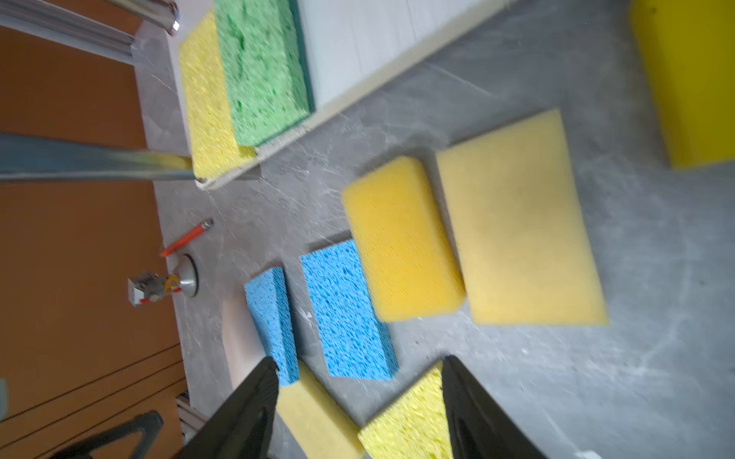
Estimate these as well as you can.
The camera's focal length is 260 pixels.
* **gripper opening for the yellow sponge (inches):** 3
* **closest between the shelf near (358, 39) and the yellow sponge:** shelf
